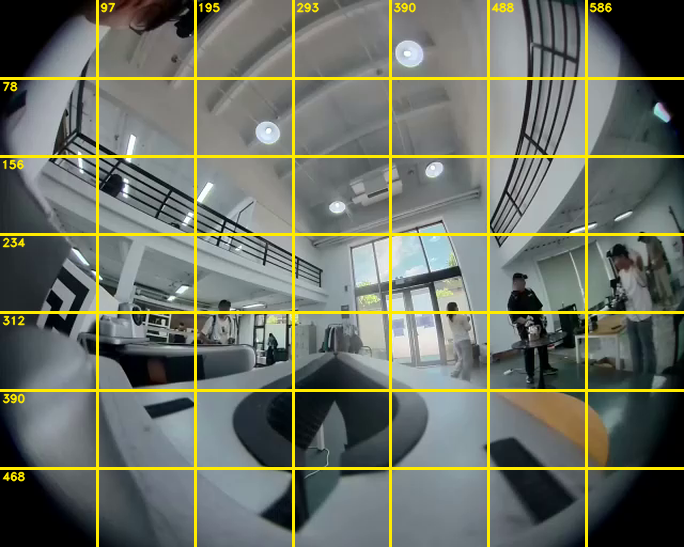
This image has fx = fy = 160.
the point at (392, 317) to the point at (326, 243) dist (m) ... 3.61
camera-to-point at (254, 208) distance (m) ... 4.11
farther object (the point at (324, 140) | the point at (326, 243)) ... point at (326, 243)
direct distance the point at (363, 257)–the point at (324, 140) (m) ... 3.94
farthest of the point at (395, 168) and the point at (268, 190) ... point at (268, 190)
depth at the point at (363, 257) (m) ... 5.79
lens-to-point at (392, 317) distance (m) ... 4.68
